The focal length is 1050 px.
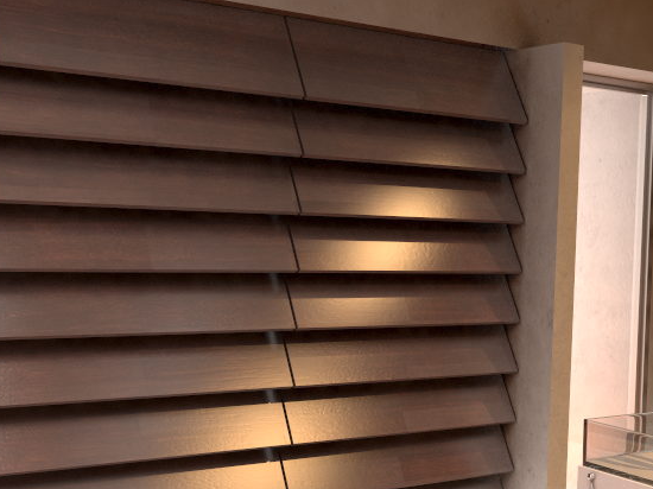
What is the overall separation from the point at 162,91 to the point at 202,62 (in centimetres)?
15

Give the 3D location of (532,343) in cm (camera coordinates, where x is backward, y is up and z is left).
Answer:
(-392, -37, -77)

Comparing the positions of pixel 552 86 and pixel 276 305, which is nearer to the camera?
pixel 276 305

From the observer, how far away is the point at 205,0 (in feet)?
11.1

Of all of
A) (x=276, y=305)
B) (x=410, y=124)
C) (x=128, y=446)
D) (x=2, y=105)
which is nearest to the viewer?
(x=2, y=105)

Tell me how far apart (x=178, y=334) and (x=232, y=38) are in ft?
3.14

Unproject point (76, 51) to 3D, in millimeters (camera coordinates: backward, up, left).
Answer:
(-3065, 556, 717)

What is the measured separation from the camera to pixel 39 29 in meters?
3.04

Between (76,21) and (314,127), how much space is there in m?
0.84

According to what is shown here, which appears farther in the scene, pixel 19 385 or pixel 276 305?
pixel 276 305

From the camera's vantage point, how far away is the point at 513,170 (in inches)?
154

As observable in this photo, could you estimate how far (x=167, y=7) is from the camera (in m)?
3.32

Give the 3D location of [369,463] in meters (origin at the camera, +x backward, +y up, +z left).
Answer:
(-3.69, -0.76, -0.15)

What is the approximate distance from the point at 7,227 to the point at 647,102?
305cm

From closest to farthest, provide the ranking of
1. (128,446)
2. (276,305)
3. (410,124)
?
1. (128,446)
2. (276,305)
3. (410,124)

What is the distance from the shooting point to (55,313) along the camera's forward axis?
3069 mm

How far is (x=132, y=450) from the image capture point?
3192 mm

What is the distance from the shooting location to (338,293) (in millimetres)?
3607

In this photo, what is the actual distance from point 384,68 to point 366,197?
1.54 feet

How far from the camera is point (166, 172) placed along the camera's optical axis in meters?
3.26

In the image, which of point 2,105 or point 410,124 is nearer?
point 2,105

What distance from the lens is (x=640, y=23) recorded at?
437cm

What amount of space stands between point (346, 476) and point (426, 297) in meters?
0.69
